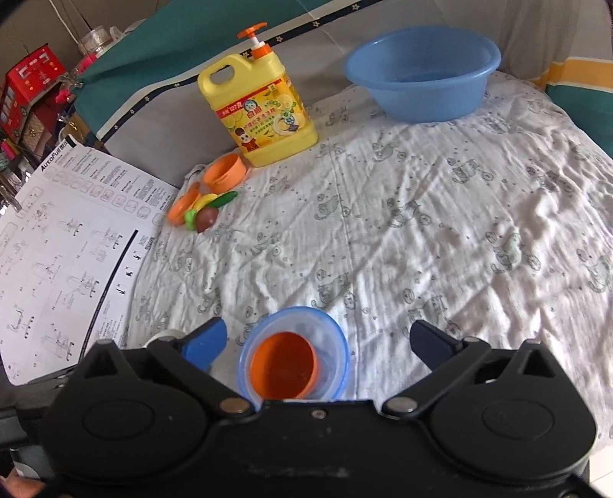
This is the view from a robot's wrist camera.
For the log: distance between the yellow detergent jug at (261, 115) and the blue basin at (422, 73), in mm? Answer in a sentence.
The distance separating the yellow detergent jug at (261, 115) and the blue basin at (422, 73) is roughly 350 millimeters.
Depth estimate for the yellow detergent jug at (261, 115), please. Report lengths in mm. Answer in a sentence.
The depth of the yellow detergent jug at (261, 115) is 454 millimeters.
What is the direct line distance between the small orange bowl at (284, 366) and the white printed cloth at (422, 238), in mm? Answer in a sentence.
From the small orange bowl at (284, 366) to the white printed cloth at (422, 238) it is 192 millimeters.
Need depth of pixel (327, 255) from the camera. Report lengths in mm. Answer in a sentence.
Along the camera's viewing axis, pixel (327, 255) is 337 millimeters out.
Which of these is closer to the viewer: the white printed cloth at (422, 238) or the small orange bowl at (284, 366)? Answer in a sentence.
Of the two, the white printed cloth at (422, 238) and the small orange bowl at (284, 366), the one nearest the camera is the small orange bowl.
